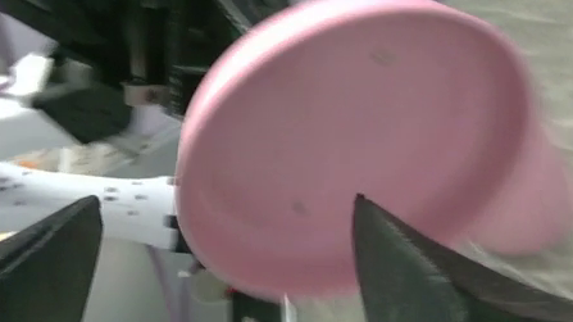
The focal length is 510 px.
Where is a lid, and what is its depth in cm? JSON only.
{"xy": [360, 136], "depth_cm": 17.9}
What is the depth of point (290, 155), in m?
0.177
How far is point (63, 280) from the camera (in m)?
0.119
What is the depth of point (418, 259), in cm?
9.6
